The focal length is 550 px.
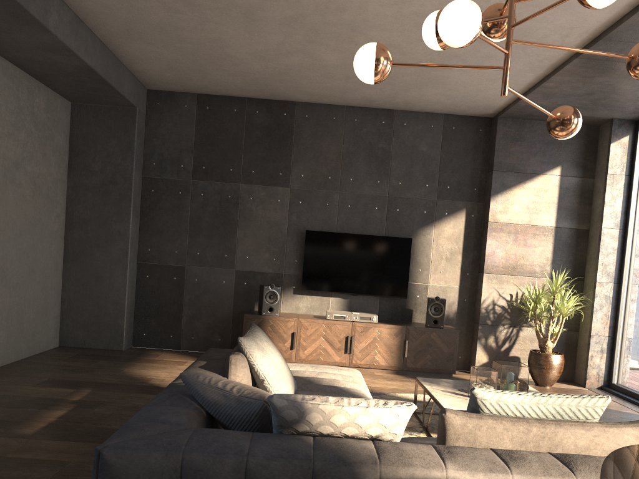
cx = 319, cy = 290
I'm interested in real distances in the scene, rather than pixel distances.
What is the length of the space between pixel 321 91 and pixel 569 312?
362 cm

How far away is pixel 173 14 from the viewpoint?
4.35m

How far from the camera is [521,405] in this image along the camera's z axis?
2.06 meters

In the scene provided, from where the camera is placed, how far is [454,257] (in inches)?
261

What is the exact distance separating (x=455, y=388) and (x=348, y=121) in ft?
12.1

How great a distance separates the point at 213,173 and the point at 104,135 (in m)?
1.25

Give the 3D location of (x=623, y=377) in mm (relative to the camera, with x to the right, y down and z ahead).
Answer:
(3313, 955, 6002)

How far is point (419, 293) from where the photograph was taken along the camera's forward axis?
6.65m

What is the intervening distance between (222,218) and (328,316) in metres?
1.75

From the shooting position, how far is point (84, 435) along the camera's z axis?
3.47m

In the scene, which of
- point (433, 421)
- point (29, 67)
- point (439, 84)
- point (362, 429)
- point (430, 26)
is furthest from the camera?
point (439, 84)

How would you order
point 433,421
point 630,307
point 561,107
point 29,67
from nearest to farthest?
point 561,107, point 433,421, point 29,67, point 630,307

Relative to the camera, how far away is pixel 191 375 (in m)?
2.29

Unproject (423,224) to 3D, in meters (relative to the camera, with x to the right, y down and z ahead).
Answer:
(1.25, -0.79, 6.60)

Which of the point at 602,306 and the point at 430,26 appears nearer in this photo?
the point at 430,26

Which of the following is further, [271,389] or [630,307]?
[630,307]

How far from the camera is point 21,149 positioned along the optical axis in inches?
205

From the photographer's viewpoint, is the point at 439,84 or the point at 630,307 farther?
the point at 630,307

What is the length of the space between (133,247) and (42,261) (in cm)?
98

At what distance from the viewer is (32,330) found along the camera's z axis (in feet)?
18.6

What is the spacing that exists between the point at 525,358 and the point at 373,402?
5.09 metres

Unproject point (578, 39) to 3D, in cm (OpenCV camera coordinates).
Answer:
(200, -193, 425)

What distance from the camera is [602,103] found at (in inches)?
219
